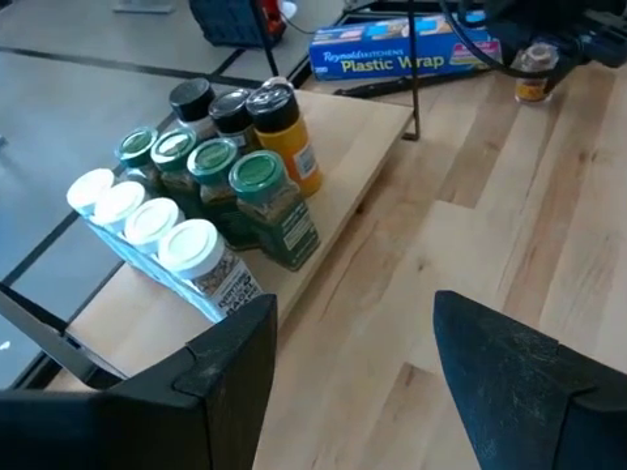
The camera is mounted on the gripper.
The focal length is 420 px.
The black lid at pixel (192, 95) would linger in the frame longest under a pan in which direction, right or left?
left
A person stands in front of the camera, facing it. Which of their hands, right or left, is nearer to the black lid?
right
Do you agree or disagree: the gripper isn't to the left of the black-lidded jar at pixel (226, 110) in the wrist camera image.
agree
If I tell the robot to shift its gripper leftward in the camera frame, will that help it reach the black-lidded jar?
yes
